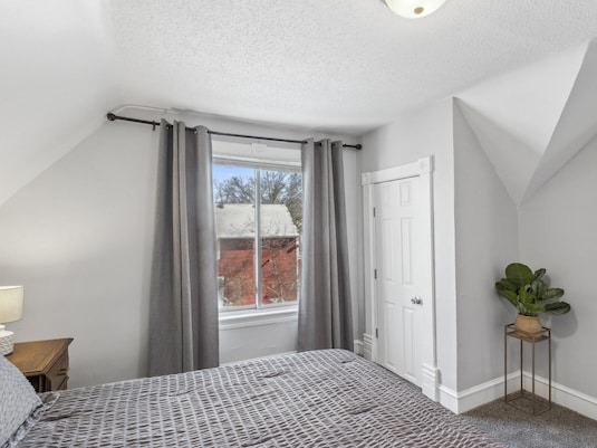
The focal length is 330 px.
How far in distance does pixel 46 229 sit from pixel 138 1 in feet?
5.88

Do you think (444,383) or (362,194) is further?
(362,194)

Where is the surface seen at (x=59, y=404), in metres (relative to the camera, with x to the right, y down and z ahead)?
(-1.01, 0.77, 1.41)

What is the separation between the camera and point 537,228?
8.83 feet

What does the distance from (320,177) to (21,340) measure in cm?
268

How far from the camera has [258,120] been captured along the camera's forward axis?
2.99 meters

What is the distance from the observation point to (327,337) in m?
3.17

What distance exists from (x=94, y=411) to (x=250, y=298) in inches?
73.7

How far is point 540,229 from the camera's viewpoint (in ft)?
8.76

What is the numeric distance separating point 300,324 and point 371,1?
257 centimetres

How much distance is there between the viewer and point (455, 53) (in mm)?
1867

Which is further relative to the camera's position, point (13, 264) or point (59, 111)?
point (13, 264)

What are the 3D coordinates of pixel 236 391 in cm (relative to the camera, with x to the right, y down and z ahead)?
(-29, 78, 153)

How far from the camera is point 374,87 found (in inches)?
91.2

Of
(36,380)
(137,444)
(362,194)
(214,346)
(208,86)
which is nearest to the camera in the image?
(137,444)

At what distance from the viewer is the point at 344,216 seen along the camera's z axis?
334 centimetres

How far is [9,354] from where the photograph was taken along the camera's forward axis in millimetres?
1932

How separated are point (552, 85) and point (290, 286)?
2.56 metres

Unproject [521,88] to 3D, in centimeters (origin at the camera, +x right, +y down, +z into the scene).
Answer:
(142, -86, 212)

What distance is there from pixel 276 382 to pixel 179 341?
1285 mm

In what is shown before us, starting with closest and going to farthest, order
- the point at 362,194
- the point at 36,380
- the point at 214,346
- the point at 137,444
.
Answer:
the point at 137,444
the point at 36,380
the point at 214,346
the point at 362,194

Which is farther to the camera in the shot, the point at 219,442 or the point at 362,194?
the point at 362,194

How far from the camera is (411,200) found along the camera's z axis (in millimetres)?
2880
